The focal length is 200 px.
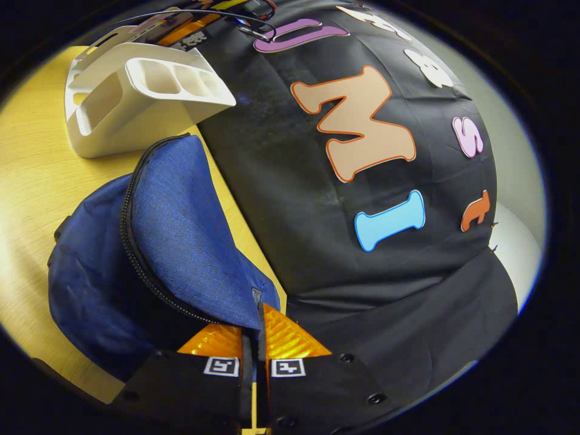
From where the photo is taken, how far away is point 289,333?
9.3cm

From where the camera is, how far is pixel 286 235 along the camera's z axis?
0.651m

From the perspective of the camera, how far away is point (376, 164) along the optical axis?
0.531 m

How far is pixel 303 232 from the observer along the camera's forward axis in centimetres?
64.4

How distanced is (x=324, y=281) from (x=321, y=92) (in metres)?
0.740

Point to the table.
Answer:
[21,175]

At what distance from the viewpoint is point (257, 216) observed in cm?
63.7

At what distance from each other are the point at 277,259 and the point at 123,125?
0.650 meters

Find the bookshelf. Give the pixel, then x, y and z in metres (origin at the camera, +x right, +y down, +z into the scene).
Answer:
[124, 115], at (-0.161, -0.124, 0.113)

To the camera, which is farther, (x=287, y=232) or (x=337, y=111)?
(x=287, y=232)

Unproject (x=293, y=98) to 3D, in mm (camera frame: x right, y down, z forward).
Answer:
(28, -394, 469)

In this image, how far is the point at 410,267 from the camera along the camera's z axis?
2.163ft

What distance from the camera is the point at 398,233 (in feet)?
2.033

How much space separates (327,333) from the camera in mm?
698

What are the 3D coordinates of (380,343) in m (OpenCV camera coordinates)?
(0.398, 0.558, 0.552)

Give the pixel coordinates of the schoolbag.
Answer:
[172,224]

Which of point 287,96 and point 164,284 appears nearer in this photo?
point 164,284

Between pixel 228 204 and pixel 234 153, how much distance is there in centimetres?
18.5

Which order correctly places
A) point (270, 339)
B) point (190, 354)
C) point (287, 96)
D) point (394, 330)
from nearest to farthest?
point (190, 354) → point (270, 339) → point (287, 96) → point (394, 330)

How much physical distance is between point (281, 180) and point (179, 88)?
444 mm
